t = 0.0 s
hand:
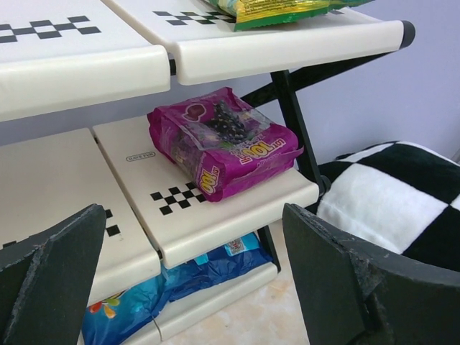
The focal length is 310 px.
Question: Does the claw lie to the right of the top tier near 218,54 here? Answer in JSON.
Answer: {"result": false}

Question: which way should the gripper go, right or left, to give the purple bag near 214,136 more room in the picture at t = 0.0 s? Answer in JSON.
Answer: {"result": "left"}

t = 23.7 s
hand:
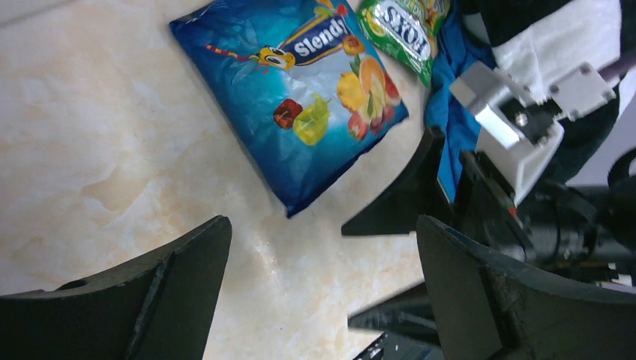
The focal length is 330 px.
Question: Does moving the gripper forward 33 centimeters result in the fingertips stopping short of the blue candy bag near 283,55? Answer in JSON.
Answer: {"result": false}

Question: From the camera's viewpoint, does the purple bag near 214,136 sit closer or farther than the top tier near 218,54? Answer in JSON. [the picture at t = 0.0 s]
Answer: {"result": "farther"}

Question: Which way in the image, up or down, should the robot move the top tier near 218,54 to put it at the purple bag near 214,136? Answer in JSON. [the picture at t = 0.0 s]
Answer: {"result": "down"}

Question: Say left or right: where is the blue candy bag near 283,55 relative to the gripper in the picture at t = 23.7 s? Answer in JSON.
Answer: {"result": "left"}

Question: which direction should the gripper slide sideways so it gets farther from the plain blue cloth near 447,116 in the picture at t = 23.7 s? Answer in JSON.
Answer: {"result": "left"}

